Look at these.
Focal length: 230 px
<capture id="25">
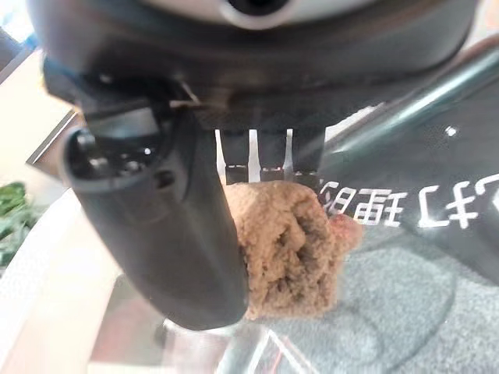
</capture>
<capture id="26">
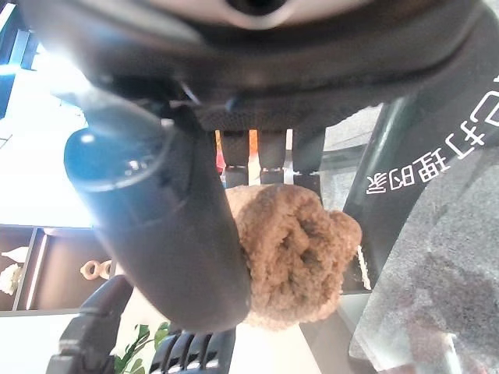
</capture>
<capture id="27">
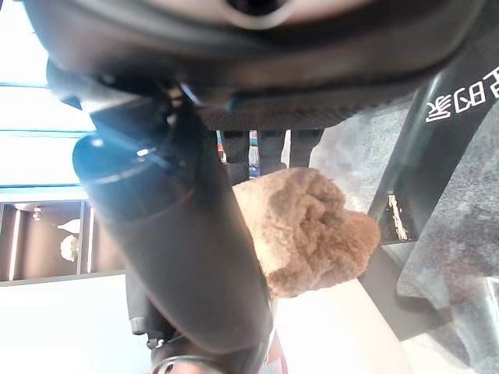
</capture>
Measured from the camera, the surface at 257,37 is 44 mm away.
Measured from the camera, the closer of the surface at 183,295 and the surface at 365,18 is the surface at 365,18.
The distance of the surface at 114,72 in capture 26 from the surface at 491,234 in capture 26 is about 292 mm.
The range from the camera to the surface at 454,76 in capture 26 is 214 mm.
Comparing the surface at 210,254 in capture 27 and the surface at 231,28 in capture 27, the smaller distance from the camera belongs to the surface at 231,28 in capture 27.
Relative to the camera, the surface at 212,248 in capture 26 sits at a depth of 67 mm.
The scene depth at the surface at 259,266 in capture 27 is 91 mm.
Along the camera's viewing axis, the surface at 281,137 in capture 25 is 114 mm out.
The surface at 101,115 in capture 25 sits 48 mm from the camera.
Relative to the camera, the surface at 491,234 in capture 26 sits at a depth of 202 mm.
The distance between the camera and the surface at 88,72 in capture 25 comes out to 46 mm.
